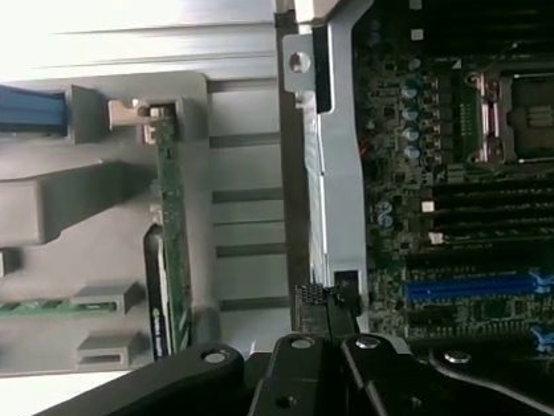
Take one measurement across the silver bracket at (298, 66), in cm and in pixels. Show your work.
Real span ≈ 2.4 cm
Endpoints: (298, 35), (298, 92)
Span in pixels = 92 - 35 = 57 px
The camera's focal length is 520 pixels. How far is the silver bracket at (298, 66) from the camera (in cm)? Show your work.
Depth = focal length · real span / span in pixels = 520 · 2.4 / 57 = 21.9 cm
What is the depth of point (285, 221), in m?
0.36
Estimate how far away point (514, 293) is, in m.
0.36
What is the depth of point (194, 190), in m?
0.37
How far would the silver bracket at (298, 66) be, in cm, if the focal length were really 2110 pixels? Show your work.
Depth = focal length · real span / span in pixels = 2110 · 2.4 / 57 = 88.8 cm
